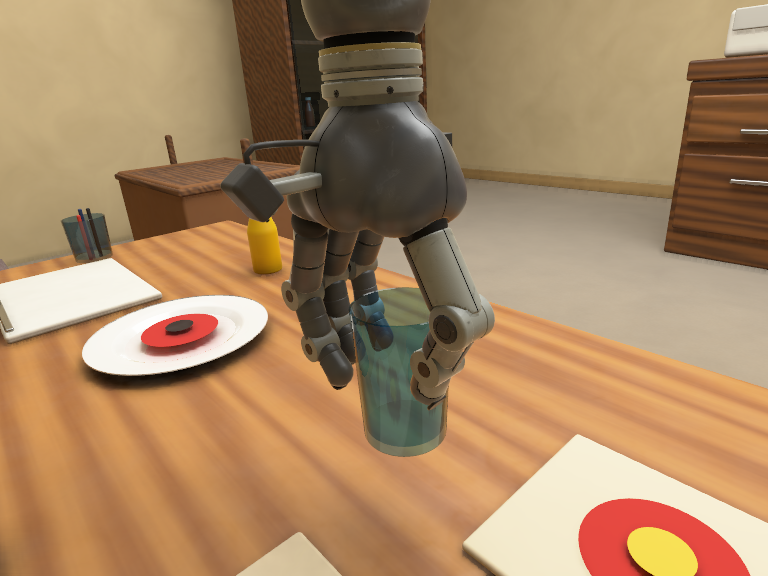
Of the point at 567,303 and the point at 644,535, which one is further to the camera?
the point at 567,303

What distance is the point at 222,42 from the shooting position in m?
3.320

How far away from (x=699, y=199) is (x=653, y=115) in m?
1.452

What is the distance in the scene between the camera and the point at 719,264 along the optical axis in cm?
217.8

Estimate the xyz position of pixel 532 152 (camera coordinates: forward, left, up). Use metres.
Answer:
(4.067, -1.241, 1.132)

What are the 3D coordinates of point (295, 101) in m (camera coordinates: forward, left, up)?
(2.779, 0.505, 1.065)

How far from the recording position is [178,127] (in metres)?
3.260

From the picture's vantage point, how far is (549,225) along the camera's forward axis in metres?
2.937

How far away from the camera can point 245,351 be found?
69.4cm

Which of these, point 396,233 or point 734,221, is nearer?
point 396,233

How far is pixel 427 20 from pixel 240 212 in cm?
335.2

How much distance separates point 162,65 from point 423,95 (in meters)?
1.726

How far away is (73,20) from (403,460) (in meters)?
3.339

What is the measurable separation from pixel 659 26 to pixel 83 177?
3755mm

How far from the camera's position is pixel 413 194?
259 millimetres

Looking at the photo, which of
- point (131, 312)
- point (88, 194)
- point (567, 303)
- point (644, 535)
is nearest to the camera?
point (644, 535)

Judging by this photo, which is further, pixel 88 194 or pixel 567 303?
pixel 88 194

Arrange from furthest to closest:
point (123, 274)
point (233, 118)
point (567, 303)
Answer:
1. point (233, 118)
2. point (567, 303)
3. point (123, 274)

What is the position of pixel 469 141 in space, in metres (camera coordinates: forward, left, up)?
(4.505, -0.791, 1.356)

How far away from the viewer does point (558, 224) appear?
2.946m

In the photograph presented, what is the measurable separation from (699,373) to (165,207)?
202.2 cm

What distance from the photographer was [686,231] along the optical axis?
89.28 inches

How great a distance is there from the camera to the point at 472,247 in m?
2.624
